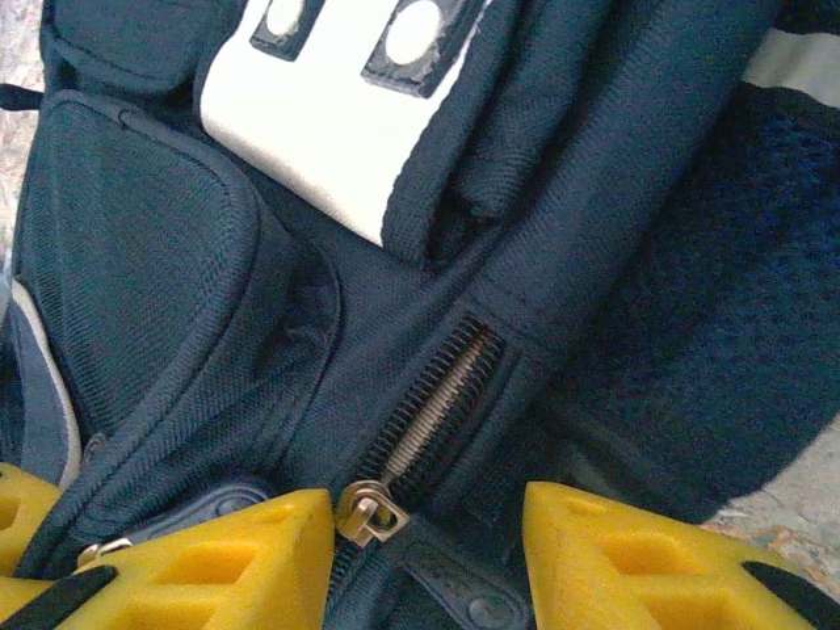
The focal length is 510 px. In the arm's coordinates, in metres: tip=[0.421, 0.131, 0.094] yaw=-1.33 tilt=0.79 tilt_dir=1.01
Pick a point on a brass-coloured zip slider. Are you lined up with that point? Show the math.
Brass-coloured zip slider: pixel (365, 512)
Going straight down, the gripper lands at: (444, 502)
Error right in the image ≈ -0.011 m
Error up in the image ≈ -0.001 m
Image right, in the arm's axes = (cos(yaw), sin(yaw)) = (cos(-1.33), sin(-1.33)) = (0.238, -0.971)
Image up, in the arm's axes = (-sin(yaw), cos(yaw)) = (0.971, 0.238)
Move = error right · image right + error up · image up = -0.011 · (0.238, -0.971) + (-0.001) · (0.971, 0.238) = (-0.004, 0.010) m
New position = tip + move = (0.421, 0.131) + (-0.004, 0.010) = (0.417, 0.141) m
Distance to move = √((-0.004)² + 0.010²) = 0.011 m
Lined up (within 0.02 m)? 0.011 < 0.02, so yes
